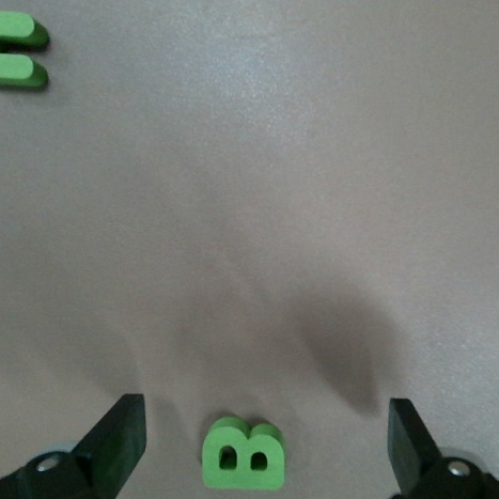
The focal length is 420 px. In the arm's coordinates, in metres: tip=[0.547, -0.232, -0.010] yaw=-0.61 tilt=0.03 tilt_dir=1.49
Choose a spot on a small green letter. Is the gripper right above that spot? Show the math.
Small green letter: pixel (244, 458)
Going straight down, the gripper lands at: (268, 417)
Error right in the picture ≈ -0.009 m
Error up in the picture ≈ -0.013 m
Picture right, in the arm's axes = (cos(yaw), sin(yaw)) = (cos(-0.61), sin(-0.61)) = (0.820, -0.573)
Picture up, in the arm's axes = (-sin(yaw), cos(yaw)) = (0.573, 0.820)
Move = error right × picture right + error up × picture up = -0.009 × (0.820, -0.573) + (-0.013) × (0.573, 0.820) = (-0.015, -0.006) m
Target = tip + move = (0.547, -0.232) + (-0.015, -0.006) = (0.532, -0.238) m
Distance to move = √((-0.015)² + (-0.006)²) = 0.016 m
Lined up (within 0.02 m)? 0.016 < 0.02, so yes
